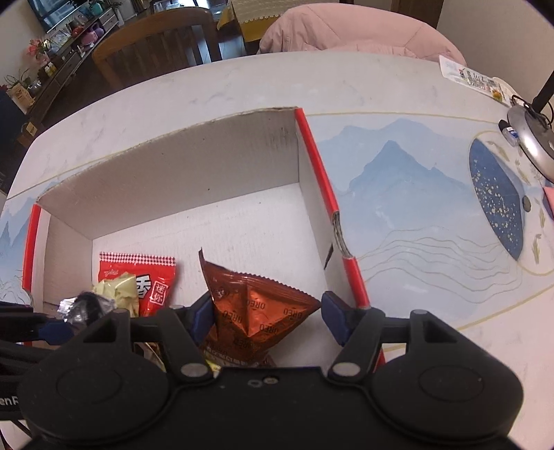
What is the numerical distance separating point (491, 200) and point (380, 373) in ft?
1.11

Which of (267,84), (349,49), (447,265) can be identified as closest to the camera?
(447,265)

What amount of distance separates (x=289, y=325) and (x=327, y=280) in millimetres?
104

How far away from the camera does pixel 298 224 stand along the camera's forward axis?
261mm

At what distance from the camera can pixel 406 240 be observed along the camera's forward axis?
0.803 ft

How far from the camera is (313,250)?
0.820ft

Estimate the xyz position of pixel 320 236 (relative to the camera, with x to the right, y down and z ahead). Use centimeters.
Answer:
(4.0, 0.1, 21.2)

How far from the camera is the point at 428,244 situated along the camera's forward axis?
240mm

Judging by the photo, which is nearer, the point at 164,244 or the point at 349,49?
the point at 164,244

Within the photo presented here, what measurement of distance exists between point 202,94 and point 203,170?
0.21 metres

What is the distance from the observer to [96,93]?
1725mm

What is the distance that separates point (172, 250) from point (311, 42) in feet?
1.86

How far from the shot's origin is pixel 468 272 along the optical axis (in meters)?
0.22

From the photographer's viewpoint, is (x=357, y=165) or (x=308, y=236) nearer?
(x=308, y=236)

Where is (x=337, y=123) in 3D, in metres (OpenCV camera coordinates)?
(0.084, -0.146, 0.308)

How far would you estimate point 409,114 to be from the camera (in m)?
0.31

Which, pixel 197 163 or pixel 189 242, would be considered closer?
pixel 197 163

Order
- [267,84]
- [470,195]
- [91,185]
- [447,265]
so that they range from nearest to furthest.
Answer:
[91,185] → [447,265] → [470,195] → [267,84]

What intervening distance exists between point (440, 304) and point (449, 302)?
1.2 cm

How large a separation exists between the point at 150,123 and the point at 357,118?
31.0cm

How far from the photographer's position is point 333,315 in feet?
0.38

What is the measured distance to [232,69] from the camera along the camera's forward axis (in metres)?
0.38

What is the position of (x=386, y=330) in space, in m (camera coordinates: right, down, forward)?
(0.043, 0.036, 0.086)
